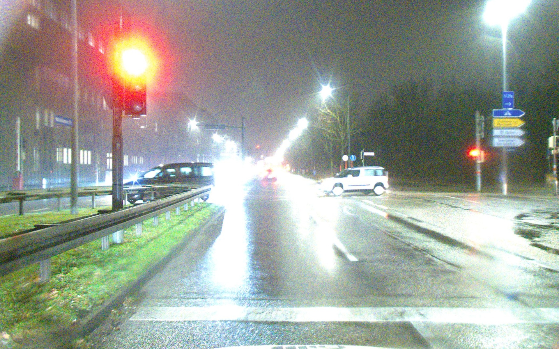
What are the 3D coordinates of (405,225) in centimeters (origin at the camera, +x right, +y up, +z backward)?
(344, -145, -1331)

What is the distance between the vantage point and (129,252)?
296 inches

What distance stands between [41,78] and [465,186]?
4343 centimetres

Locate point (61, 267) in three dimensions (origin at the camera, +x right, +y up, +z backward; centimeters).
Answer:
(-301, -123, -636)

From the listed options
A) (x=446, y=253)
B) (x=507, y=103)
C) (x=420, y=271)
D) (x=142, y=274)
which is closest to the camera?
(x=142, y=274)

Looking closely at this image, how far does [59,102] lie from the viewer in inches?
2101

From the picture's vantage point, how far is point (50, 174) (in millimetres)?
50844

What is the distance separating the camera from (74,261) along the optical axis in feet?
21.7

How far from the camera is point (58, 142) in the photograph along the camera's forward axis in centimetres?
5285

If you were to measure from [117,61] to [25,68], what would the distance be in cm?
4401

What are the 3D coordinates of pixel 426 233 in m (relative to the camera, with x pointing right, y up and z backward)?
(3.54, -1.48, -11.71)

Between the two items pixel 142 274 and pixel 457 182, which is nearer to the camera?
pixel 142 274

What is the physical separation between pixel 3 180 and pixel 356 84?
123ft

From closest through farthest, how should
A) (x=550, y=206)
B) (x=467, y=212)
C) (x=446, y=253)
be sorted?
(x=446, y=253) < (x=467, y=212) < (x=550, y=206)

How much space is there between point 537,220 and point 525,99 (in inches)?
533

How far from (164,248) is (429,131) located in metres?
59.1

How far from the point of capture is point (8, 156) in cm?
4286

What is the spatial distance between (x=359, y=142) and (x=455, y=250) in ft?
123

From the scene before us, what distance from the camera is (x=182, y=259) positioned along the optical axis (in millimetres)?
8171

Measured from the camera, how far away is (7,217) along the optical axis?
12.9 metres

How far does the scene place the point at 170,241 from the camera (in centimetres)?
893

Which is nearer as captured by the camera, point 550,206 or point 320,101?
point 550,206
